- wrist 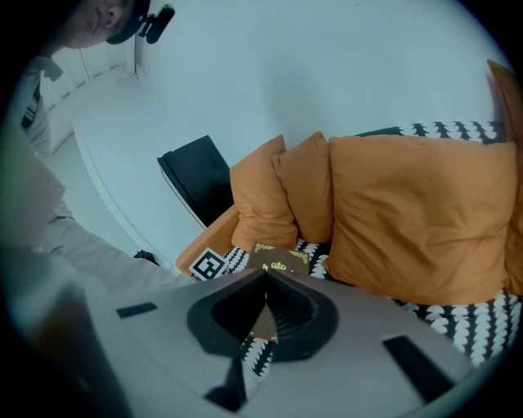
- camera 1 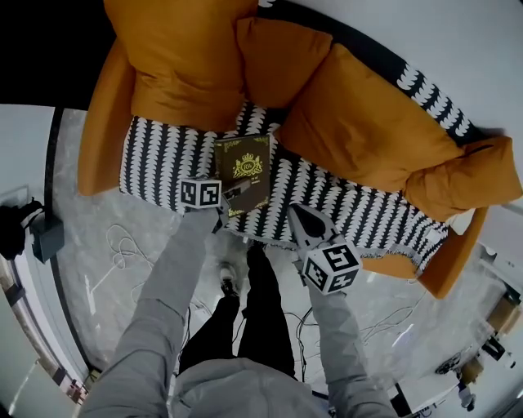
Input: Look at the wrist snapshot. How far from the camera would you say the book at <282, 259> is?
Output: 11.7 in.
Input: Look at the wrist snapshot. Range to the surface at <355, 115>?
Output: 10.5 in.
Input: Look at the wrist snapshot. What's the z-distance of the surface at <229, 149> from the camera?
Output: 29.4 in.
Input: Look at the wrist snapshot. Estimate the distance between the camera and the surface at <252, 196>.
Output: 20.6 in.
